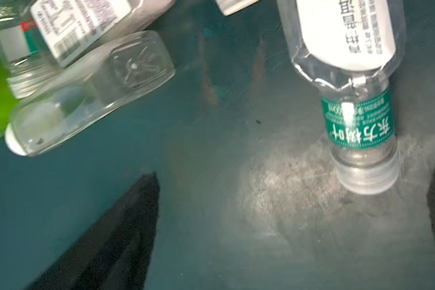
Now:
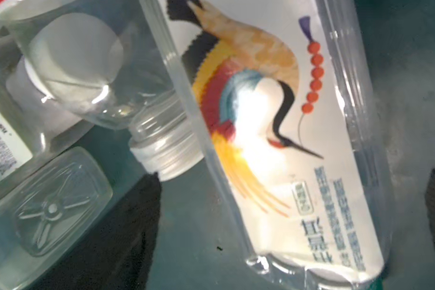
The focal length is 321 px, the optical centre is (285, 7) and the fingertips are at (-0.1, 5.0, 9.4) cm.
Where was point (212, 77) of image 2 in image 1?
out of view
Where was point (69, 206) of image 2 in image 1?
[145, 69]
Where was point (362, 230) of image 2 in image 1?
[381, 14]
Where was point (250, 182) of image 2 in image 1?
out of view
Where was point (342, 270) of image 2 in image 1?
[364, 58]
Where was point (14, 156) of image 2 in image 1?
[115, 13]
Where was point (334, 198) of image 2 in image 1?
out of view
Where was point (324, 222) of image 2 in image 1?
[355, 2]
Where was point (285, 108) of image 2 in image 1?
out of view
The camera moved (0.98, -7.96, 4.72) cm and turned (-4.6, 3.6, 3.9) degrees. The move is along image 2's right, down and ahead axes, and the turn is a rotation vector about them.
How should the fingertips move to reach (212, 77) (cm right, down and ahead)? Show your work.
Match in image 1: out of view, so can't triangulate
Depth ≈ 8.8 cm
Right of the camera = (x - centre x) * depth / focal length = (212 - 285) * 8.8 / 321 = -2.0 cm
Down from the camera = (y - centre y) * depth / focal length = (77 - 7) * 8.8 / 321 = 1.9 cm
From the fingertips = (right, down, depth) - fingertips = (-2.0, 1.9, 8.8) - (-0.1, 5.0, 9.4) = (-1.9, -3.1, -0.6) cm
Would closing now pinch that exact spot? no
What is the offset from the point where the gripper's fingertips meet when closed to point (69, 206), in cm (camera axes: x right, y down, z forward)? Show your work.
Match in image 1: (145, 69)
Lens distortion: small
Corrected for the turn = (145, 69) rotated by (4.6, -3.6, -3.9) degrees = (126, 54)
Shift in y = 54 - 206 = -152 px
Pixels from centre = 54 - 7 = 47 px
Depth = (focal length * move down - pixels from centre * move ahead) / shift = (321 * (-7.96) - 47 * 4.72) / (-152) = (-2555.16 - 221.84) / (-152) = -2777 / (-152) = 18.3 cm
Right of the camera ≈ -12.3 cm
Down from the camera ≈ 10.6 cm
From the fingertips = (right, down, depth) - fingertips = (-12.3, 10.6, 18.3) - (-0.1, 5.0, 9.4) = (-12.2, 5.6, 8.9) cm
Would closing now pinch that exact spot? no
